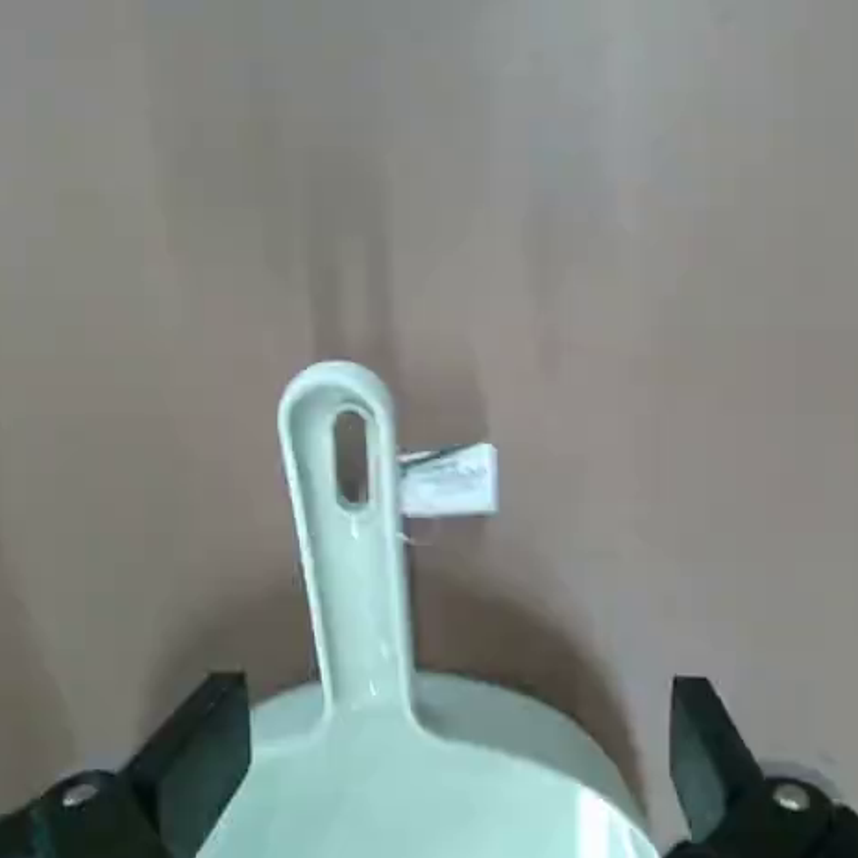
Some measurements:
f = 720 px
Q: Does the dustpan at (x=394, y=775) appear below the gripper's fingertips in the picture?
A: yes
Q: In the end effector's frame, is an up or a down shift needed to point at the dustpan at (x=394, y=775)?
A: down
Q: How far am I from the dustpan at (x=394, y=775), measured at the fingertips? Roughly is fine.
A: 6 in
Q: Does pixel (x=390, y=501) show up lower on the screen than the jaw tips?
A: no
